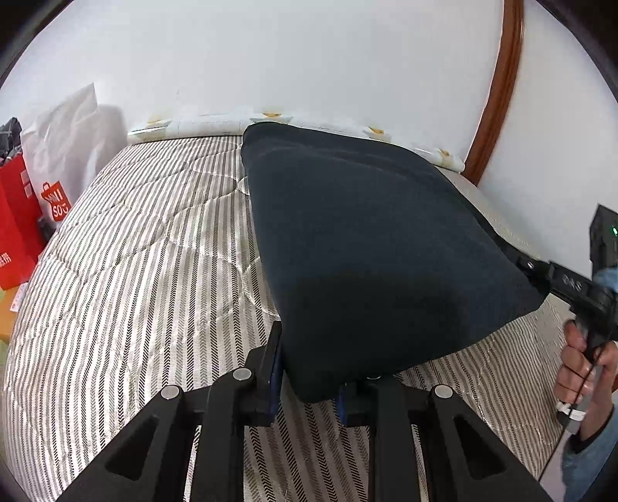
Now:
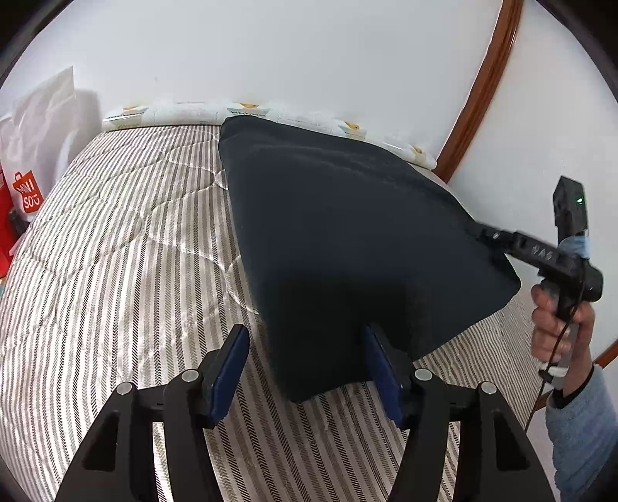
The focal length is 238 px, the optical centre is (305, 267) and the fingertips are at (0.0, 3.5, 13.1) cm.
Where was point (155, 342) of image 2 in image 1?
[167, 339]
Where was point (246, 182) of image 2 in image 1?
[267, 186]
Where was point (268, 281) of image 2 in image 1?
[287, 282]
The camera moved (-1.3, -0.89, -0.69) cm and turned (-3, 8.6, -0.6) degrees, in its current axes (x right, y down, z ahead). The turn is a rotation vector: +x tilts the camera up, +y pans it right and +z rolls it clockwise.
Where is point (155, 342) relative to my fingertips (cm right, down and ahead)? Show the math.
Same point in image 1: (167, 339)
Lens distortion: too large to triangulate
Depth by eye ≈ 12.6 cm
Right of the camera ≈ -9.7 cm
Down from the camera ≈ 4.8 cm
From the fingertips = (right, down, depth) − fingertips = (-9.7, 4.8, 12.6) − (0.0, 3.5, 13.1) = (-9.7, 1.3, -0.5) cm
If I closed now, would that point be between the fingertips? no
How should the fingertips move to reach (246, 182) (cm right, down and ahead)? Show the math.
Same point in image 1: (267, 186)
Lens distortion: too large to triangulate
Depth by eye ≈ 16.6 cm
Right of the camera ≈ -4.4 cm
Down from the camera ≈ -6.4 cm
From the fingertips = (right, down, depth) − fingertips = (-4.4, -6.4, 16.6) − (0.0, 3.5, 13.1) = (-4.4, -9.9, 3.5) cm
If I closed now, would that point be between the fingertips? no
